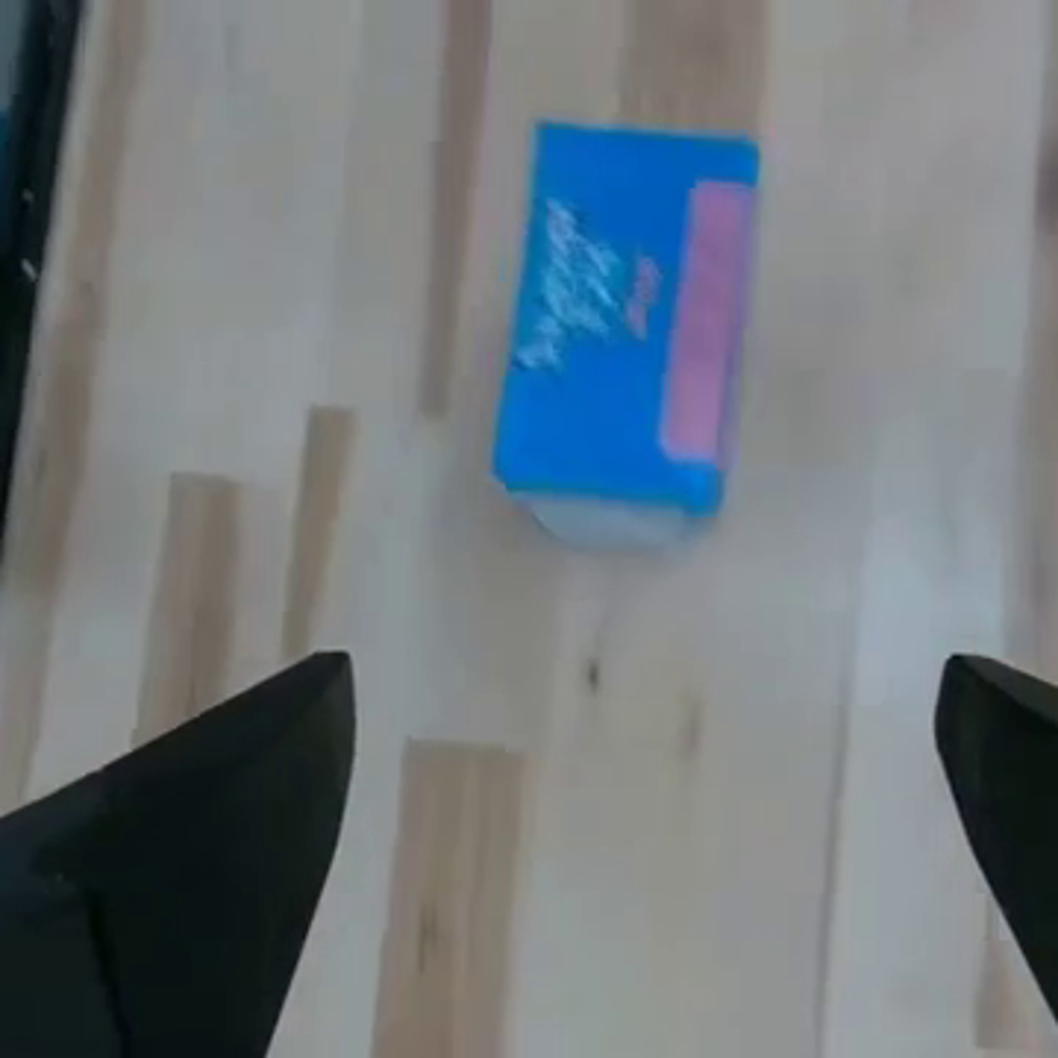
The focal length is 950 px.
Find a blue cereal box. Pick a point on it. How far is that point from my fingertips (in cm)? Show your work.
Where the fingertips would meet: pixel (650, 699), depth ≈ 10.9 cm
Blue cereal box: pixel (642, 207), depth ≈ 18.2 cm
Forward = object depth - fingertip depth = 18.2 - 10.9 = 7.3 cm
Right of the fingertips ≈ 0.6 cm
Down from the fingertips ≈ -8.2 cm
Total distance = √(forward² + right² + down²) = √(7.3² + 0.6² + (-8.2)²) = 11.0 cm
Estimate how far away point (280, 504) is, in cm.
30.6
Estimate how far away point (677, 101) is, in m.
0.309
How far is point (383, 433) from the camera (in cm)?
30.5
